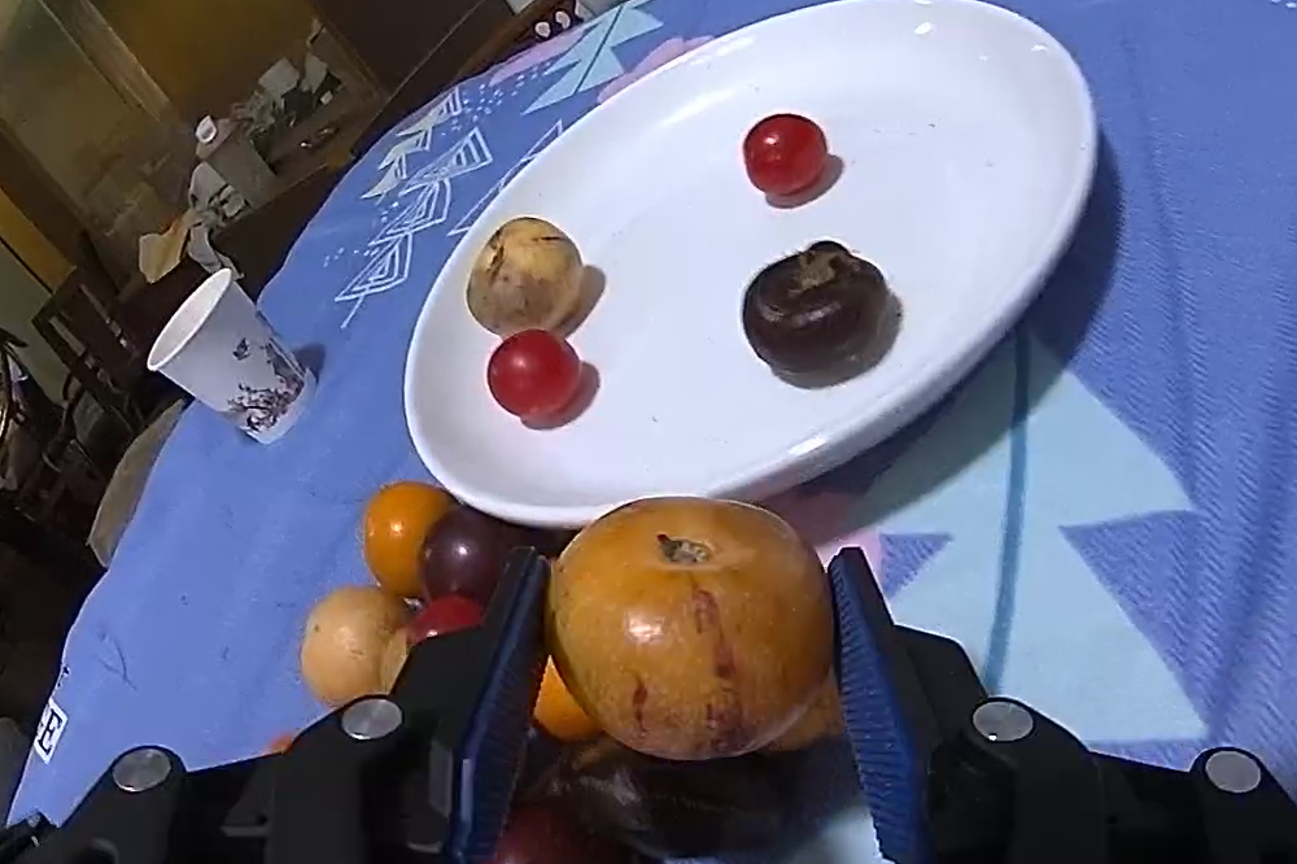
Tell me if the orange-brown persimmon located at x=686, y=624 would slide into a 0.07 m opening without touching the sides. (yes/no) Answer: yes
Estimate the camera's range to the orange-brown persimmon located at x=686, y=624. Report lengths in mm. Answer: 97 mm
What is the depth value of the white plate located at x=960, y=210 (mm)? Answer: 241 mm
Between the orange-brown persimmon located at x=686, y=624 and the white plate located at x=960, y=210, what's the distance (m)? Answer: 0.187 m
